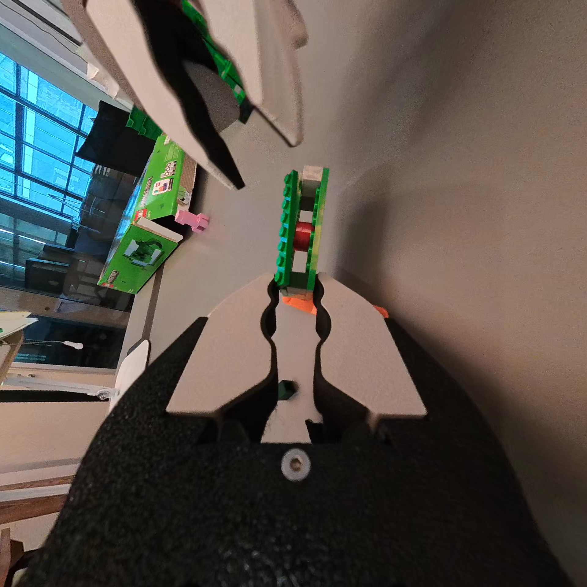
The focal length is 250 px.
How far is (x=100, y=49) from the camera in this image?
0.373ft

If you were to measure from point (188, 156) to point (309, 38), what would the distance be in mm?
255

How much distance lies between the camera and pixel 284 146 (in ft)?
0.823

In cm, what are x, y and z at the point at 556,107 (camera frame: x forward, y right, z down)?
(9.5, 10.2, -7.2)

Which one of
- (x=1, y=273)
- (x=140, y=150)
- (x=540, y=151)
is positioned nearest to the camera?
(x=540, y=151)

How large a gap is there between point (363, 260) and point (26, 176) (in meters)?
5.837

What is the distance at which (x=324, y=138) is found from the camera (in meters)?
0.204

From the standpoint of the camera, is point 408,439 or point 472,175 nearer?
point 408,439

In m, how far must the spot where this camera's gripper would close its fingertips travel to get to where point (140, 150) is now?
1.523

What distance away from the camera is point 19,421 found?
8.268 feet

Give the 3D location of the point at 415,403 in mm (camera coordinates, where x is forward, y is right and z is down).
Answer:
(65, 32, 29)

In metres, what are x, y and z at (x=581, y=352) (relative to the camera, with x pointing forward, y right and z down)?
(0.074, 0.086, 0.018)

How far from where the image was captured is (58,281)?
3487mm

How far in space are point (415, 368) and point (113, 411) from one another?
84mm

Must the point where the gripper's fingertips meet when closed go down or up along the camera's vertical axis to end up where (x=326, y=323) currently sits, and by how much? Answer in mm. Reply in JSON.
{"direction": "down", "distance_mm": 21}

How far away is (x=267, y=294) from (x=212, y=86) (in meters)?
0.127

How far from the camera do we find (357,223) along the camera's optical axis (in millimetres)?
152

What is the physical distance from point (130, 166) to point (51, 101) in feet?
12.958

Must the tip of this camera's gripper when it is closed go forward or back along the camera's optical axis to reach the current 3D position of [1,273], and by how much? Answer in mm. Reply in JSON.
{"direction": "forward", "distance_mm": 3437}

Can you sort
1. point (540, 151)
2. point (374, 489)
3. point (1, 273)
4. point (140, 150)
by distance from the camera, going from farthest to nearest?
point (1, 273)
point (140, 150)
point (540, 151)
point (374, 489)

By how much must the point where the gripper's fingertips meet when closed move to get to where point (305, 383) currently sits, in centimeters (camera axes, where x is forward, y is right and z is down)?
(0.2, 0.7, 6.3)

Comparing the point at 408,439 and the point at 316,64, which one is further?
the point at 316,64

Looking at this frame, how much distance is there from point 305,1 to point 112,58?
1.168 ft

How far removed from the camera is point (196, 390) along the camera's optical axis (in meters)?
0.068

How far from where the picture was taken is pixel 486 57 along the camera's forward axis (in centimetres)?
12.2

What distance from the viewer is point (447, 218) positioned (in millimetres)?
113
